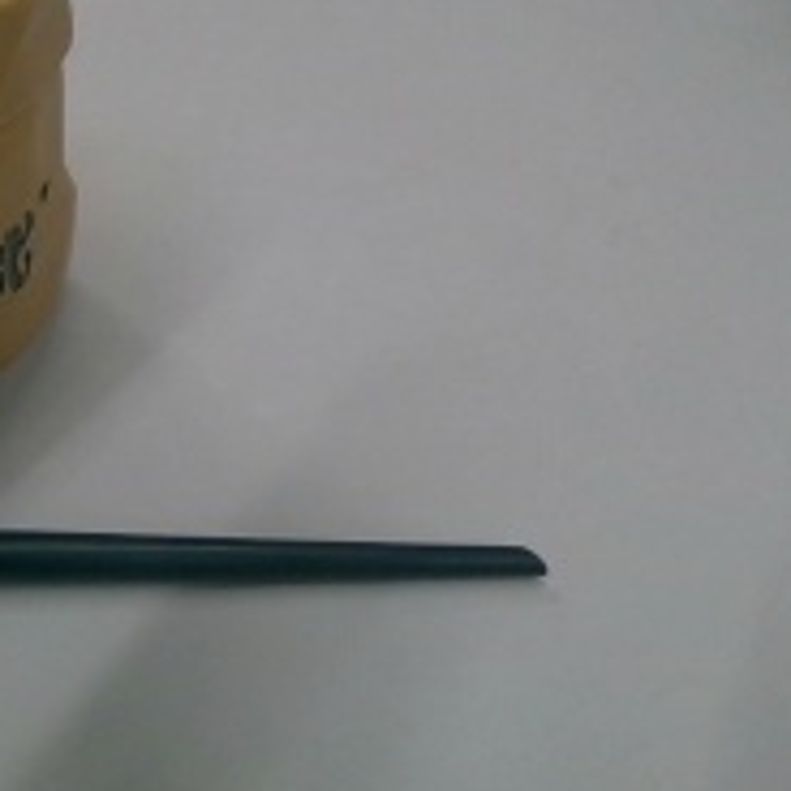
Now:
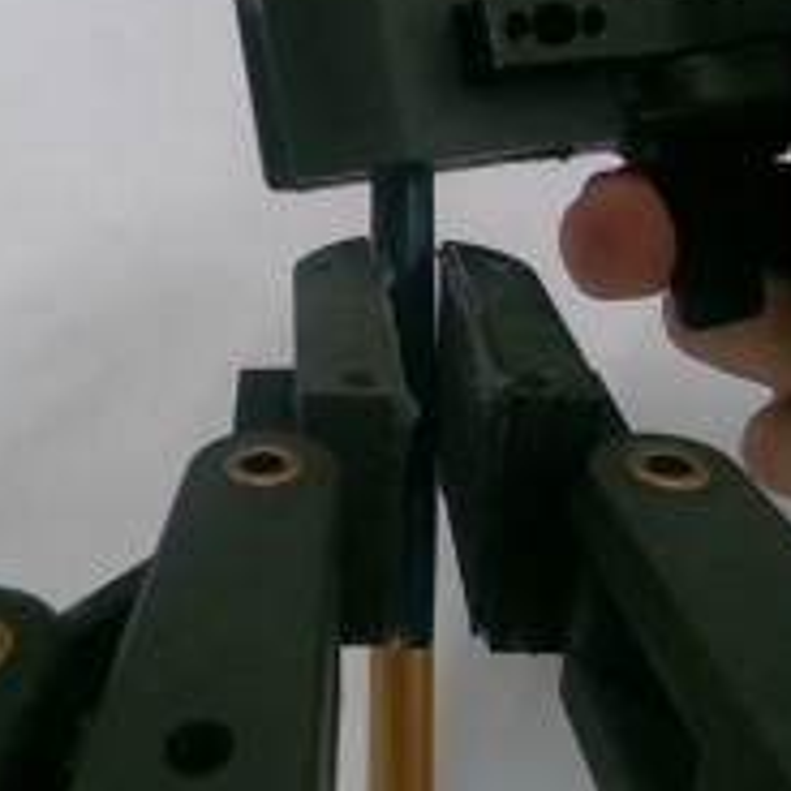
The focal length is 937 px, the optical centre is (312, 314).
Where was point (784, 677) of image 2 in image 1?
on the gripper
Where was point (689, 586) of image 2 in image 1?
on the gripper
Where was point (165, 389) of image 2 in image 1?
[514, 149]
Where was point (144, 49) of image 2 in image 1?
out of view
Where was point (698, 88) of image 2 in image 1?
out of view
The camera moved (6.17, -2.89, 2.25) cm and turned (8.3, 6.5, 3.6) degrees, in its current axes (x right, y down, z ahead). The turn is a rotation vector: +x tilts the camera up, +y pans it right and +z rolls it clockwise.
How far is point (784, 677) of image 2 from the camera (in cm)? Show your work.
Match in image 1: it moves with the camera, so can't triangulate
Depth ≈ 5.3 cm
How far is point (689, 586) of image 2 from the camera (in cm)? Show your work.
Match in image 1: it moves with the camera, so can't triangulate
Depth ≈ 6.0 cm
